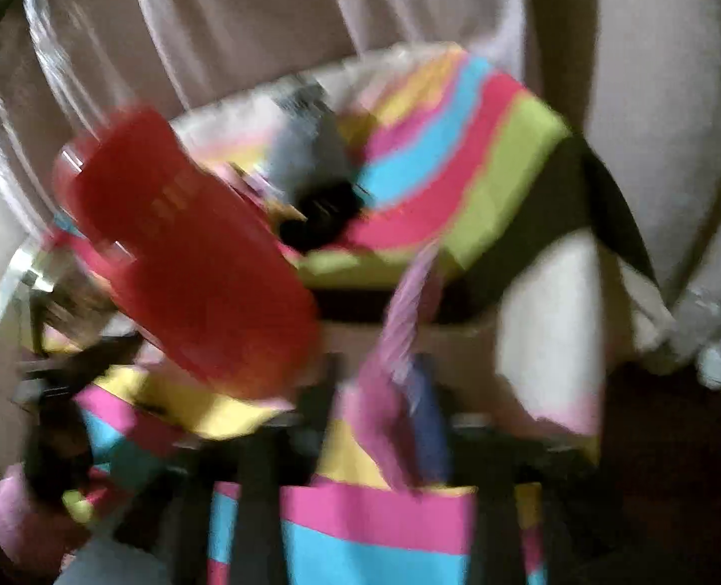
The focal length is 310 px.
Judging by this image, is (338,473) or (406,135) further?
(406,135)

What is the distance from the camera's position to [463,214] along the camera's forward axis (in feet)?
0.746

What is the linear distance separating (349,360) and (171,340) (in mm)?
140

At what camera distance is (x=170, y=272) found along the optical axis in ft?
0.509

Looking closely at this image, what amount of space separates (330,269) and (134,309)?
200 millimetres

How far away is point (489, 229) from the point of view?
0.189 metres

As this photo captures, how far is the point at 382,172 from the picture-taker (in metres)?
0.359

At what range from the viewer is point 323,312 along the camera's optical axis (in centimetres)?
28.7

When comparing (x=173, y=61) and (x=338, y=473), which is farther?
(x=173, y=61)

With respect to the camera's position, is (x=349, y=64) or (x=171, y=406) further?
(x=349, y=64)

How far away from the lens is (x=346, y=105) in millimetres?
360

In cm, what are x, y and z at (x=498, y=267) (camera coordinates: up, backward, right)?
(1.6, -18.4, 8.8)

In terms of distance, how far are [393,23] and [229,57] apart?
0.759 feet

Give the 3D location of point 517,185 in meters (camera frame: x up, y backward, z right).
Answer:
(0.059, -0.148, 0.086)

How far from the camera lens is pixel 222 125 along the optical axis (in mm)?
410

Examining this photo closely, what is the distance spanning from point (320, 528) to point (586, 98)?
0.473 m

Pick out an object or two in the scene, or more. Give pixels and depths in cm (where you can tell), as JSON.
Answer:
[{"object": "glossy red rounded container", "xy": [195, 269], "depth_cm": 16.4}, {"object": "pink-purple soft cloth strip", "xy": [405, 320]}]

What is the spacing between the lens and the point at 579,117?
0.812ft
